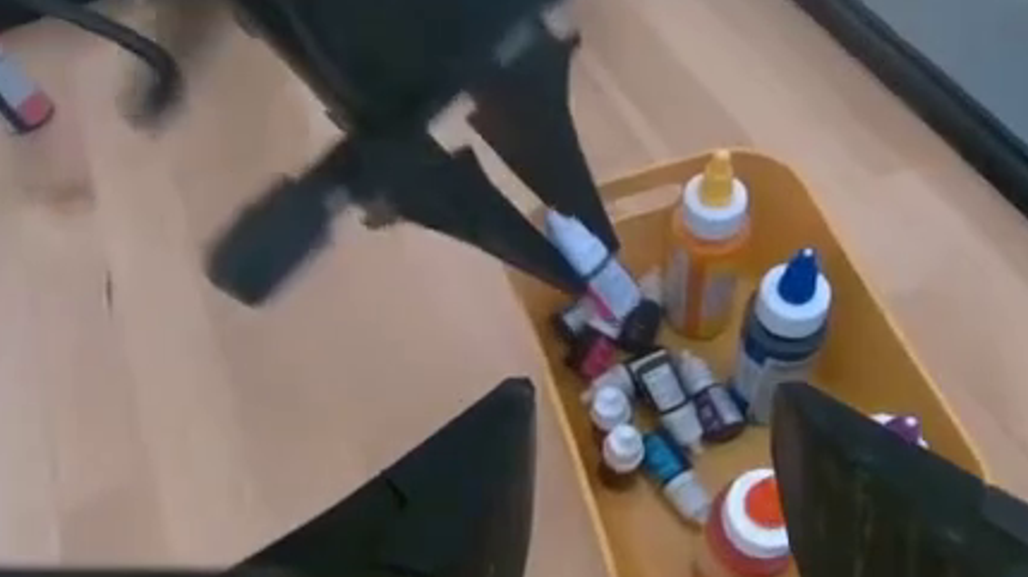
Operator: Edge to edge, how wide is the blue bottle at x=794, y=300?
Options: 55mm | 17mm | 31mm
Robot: 31mm
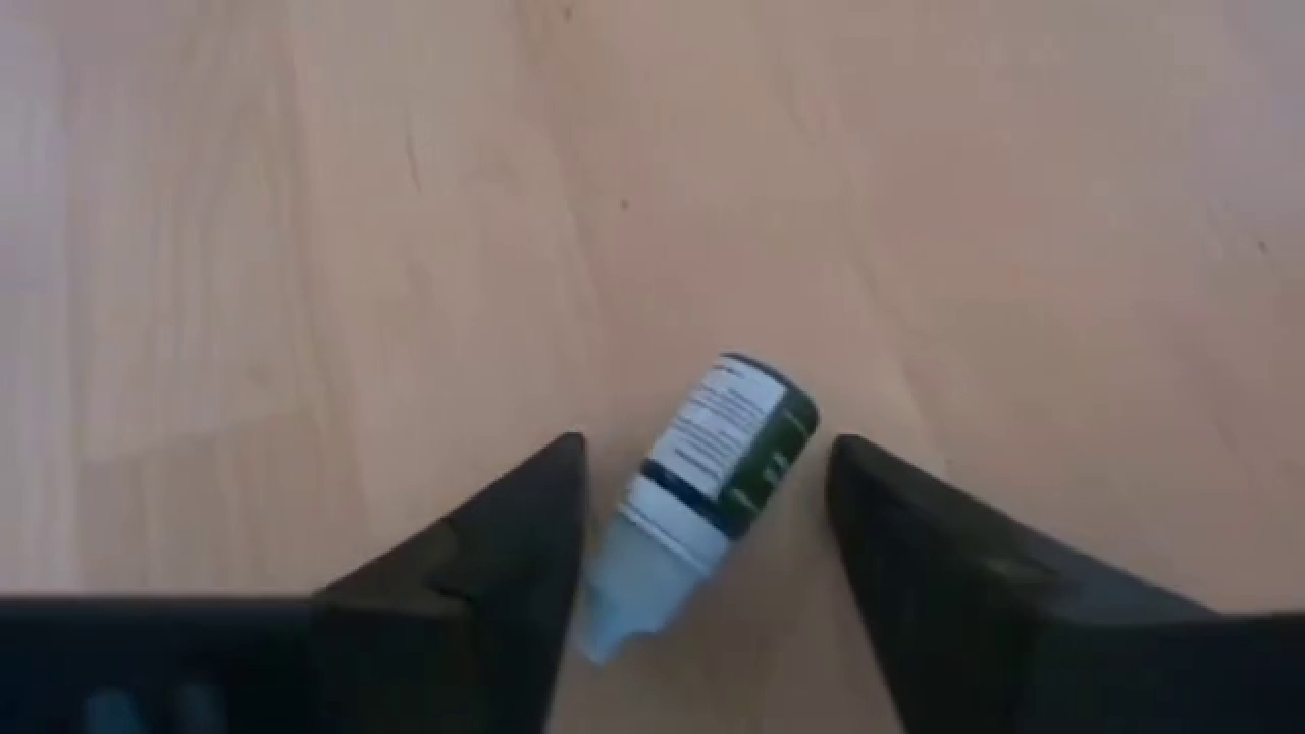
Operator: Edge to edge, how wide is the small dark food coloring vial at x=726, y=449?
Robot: 17mm
